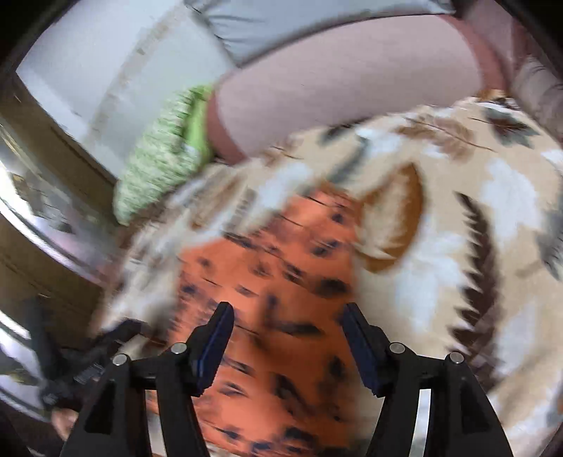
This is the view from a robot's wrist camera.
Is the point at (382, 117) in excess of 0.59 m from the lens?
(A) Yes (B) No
(B)
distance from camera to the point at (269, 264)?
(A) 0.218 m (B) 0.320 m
(A)
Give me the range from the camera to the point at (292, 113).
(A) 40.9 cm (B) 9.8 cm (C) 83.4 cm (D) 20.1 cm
(A)
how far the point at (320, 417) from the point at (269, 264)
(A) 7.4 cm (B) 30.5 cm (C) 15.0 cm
(C)
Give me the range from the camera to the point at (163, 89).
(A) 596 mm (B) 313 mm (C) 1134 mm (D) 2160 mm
(A)
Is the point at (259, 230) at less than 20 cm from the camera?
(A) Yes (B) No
(B)
